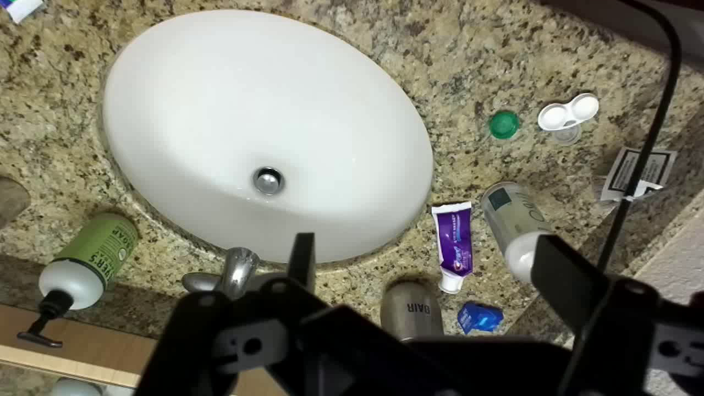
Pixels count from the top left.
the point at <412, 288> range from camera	50.3 centimeters
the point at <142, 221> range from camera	56.1 centimeters
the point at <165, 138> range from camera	49.3 centimeters
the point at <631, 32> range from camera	37.2 centimeters
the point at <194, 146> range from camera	49.9 centimeters
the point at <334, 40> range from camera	39.6 centimeters
